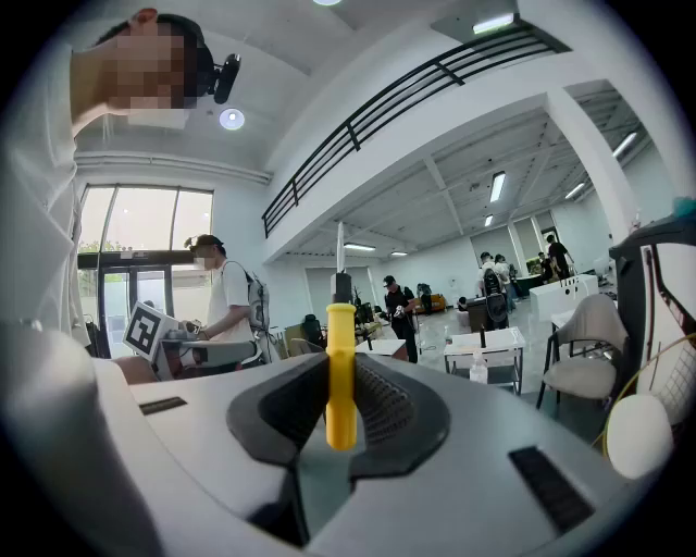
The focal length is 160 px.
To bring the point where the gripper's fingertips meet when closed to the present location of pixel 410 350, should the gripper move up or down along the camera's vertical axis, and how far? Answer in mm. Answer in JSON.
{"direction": "down", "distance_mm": 1190}

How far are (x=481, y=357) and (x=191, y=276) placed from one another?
4633 mm

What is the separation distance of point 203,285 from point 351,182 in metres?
3.78

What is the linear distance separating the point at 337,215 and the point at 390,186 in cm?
108.9

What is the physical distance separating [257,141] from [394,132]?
3.62 metres

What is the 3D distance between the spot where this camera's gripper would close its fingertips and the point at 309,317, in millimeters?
4657

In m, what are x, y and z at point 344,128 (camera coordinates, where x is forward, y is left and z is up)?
(2.114, 0.015, 2.302)

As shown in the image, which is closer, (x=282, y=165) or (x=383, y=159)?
(x=383, y=159)

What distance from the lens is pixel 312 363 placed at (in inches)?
3.46

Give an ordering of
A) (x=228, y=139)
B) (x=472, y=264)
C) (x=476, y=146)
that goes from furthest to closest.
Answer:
(x=472, y=264) → (x=228, y=139) → (x=476, y=146)

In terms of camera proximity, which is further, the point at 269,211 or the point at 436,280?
the point at 436,280

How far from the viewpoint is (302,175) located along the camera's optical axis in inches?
110.93

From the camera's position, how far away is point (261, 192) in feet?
13.74

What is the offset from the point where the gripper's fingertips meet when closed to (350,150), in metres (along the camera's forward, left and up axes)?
(1.943, -0.087, 1.831)

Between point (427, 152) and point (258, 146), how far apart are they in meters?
4.12

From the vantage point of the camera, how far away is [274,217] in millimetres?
3689

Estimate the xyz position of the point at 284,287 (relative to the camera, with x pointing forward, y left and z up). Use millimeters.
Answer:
(4228, 1623, -374)

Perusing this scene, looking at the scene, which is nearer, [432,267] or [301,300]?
[301,300]

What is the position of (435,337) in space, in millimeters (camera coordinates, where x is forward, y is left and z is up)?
(3524, -2176, -1545)

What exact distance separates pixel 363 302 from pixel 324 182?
14.913 ft

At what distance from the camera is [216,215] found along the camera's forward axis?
3264 mm

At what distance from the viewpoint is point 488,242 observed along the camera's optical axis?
4369 mm

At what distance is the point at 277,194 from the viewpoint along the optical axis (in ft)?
12.08

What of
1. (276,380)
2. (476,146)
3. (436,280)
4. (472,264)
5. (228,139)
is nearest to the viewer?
(276,380)

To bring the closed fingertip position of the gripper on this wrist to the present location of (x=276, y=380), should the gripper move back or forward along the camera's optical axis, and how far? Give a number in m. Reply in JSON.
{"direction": "back", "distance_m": 0.041}

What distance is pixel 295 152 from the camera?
10.307ft

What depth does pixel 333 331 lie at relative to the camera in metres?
0.10
